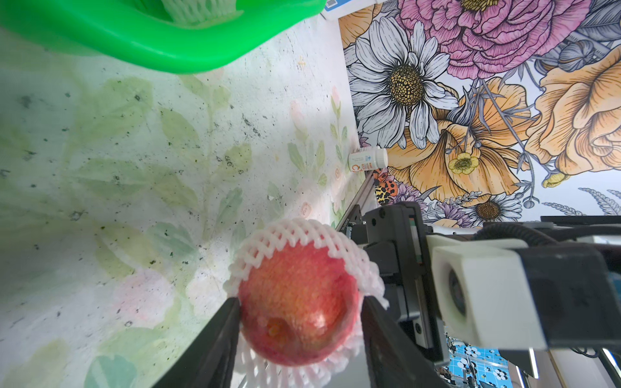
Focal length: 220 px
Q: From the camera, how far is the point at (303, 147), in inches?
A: 13.5
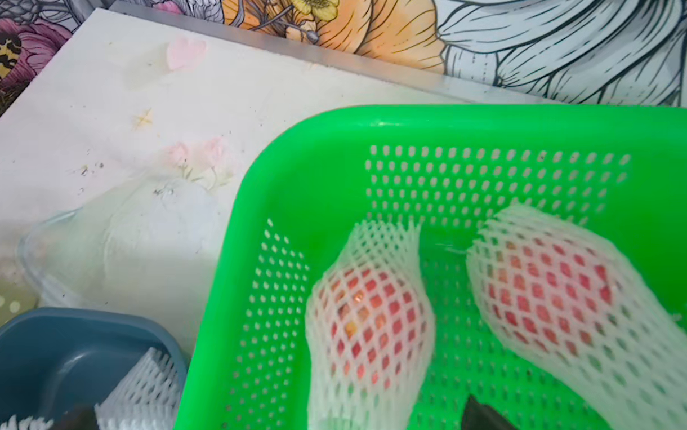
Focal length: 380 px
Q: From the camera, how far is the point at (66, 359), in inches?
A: 10.6
